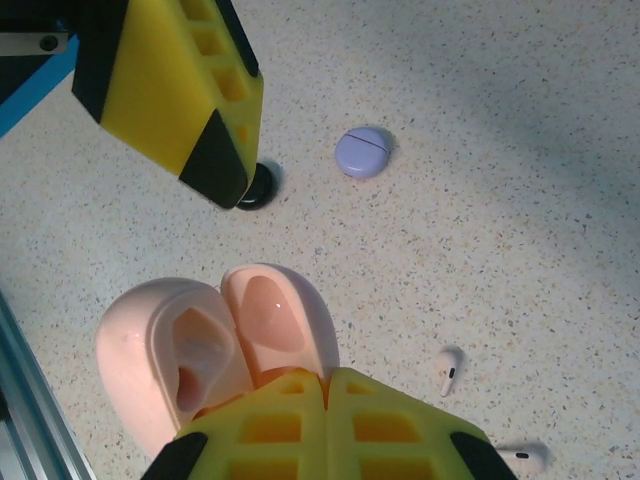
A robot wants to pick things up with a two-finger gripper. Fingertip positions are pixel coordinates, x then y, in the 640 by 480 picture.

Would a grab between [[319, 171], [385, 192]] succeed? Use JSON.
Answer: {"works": false, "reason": "slips"}

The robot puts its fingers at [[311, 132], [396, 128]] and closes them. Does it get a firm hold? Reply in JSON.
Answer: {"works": false, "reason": "slips"}

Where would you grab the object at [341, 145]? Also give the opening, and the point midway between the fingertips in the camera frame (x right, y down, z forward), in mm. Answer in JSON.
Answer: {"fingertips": [[327, 170], [400, 145]], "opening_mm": 71, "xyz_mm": [39, -80, 368]}

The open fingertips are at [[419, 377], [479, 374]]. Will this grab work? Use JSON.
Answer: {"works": true}

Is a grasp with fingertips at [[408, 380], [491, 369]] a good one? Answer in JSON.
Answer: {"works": true}

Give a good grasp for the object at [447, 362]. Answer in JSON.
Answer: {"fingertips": [[427, 375], [470, 368]]}

